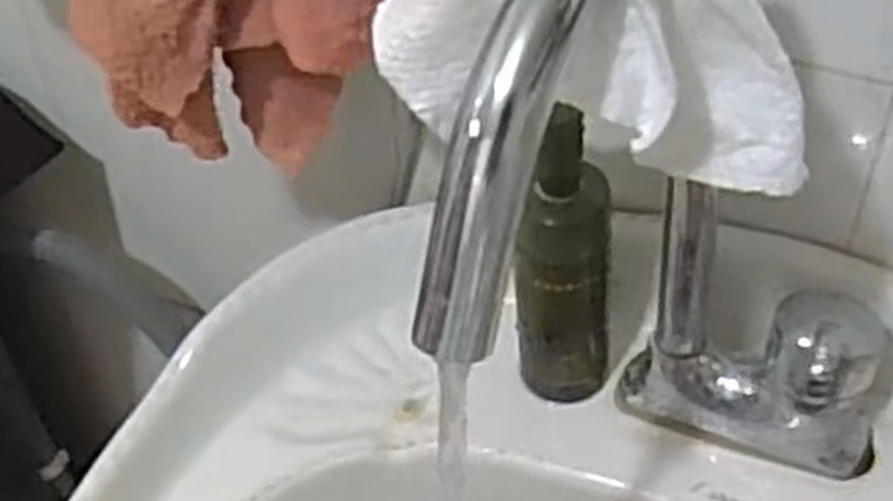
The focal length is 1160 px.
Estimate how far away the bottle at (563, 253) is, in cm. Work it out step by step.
Edges: (561, 103), (561, 402)
True span ≈ 14.3 cm
Span in pixels = 402 - 103 = 299 px
Distance = focal length * true span / span in pixels = 1160 * 14.3 / 299 = 55.5 cm
